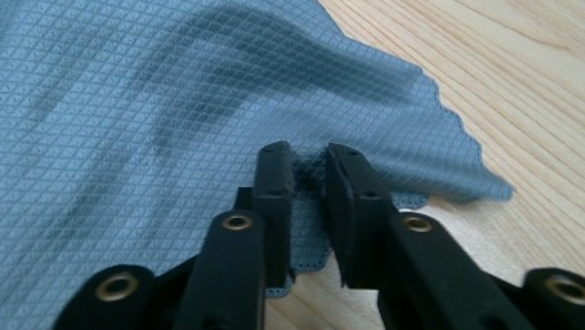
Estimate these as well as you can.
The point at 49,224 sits 86 mm from the camera.
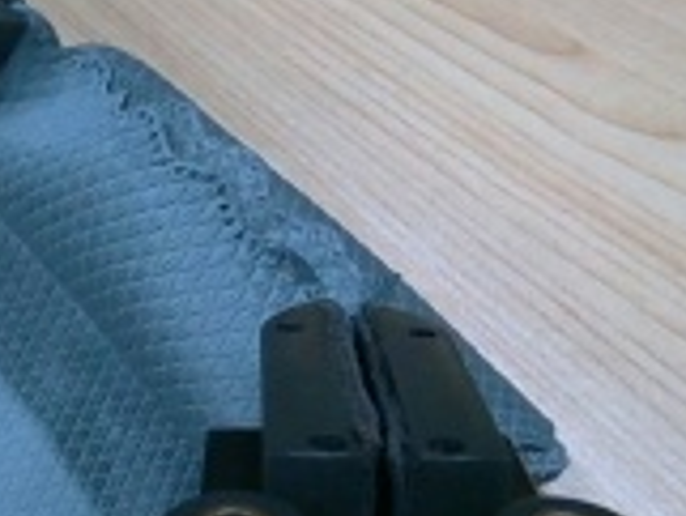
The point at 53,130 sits 142 mm from the camera.
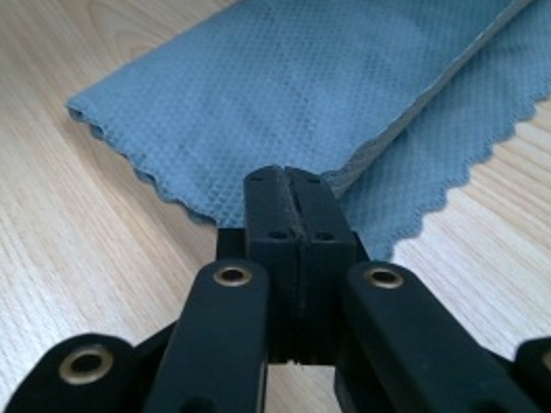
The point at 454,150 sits 157 mm from the camera.
